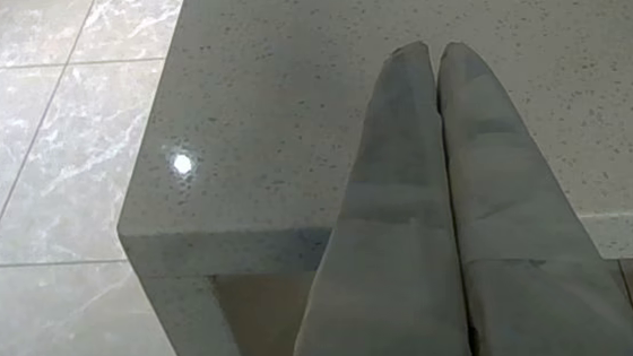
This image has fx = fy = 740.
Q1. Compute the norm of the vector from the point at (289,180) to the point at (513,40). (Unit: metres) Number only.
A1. 0.184

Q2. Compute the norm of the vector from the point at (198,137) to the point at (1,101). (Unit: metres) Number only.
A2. 1.574

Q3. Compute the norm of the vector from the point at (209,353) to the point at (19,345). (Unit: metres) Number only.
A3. 1.031

